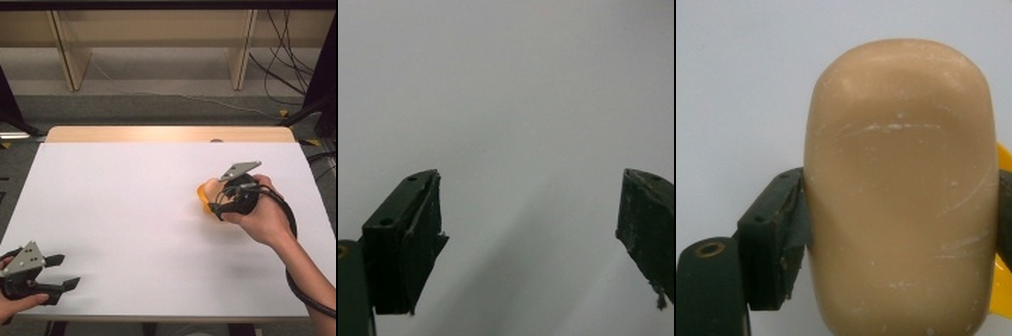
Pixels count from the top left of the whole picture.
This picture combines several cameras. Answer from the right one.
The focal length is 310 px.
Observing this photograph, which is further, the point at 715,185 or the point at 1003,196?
the point at 715,185

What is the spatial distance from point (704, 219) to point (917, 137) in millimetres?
160

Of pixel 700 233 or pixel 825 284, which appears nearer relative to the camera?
pixel 825 284

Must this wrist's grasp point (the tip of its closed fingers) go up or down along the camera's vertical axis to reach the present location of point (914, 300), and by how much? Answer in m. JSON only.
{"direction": "down", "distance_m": 0.029}

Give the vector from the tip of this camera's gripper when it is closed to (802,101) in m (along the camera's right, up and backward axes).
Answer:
(-0.048, 0.056, -0.119)

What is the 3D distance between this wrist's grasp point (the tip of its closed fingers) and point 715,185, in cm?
13.4

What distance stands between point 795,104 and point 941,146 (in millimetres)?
168

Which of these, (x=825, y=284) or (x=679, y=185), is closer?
(x=825, y=284)

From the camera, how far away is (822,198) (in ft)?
0.278

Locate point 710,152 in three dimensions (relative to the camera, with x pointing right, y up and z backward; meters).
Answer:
(-0.088, 0.011, -0.210)

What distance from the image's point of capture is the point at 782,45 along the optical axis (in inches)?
9.80

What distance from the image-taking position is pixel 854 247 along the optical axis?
8.3 centimetres

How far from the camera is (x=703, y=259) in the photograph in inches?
2.50

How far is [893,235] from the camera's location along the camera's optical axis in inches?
3.18

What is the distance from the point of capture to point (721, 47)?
0.800ft

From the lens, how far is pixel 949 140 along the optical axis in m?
0.077

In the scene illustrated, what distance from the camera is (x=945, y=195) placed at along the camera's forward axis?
79 mm

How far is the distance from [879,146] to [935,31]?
0.236m

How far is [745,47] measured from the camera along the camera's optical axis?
24.5 cm

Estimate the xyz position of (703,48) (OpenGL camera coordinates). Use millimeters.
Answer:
(-107, 92, -242)

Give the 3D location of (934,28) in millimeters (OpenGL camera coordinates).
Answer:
(83, 127, -270)

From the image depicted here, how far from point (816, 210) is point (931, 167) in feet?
0.111

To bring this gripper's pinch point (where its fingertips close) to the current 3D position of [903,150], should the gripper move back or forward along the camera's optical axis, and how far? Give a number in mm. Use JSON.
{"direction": "back", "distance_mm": 33}

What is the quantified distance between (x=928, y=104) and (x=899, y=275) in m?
0.046

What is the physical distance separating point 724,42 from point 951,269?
24.1 cm
